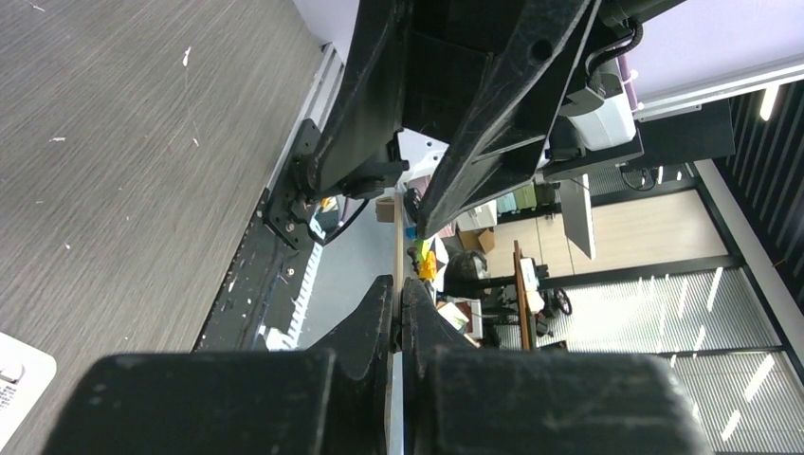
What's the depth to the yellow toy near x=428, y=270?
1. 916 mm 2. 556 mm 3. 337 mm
1
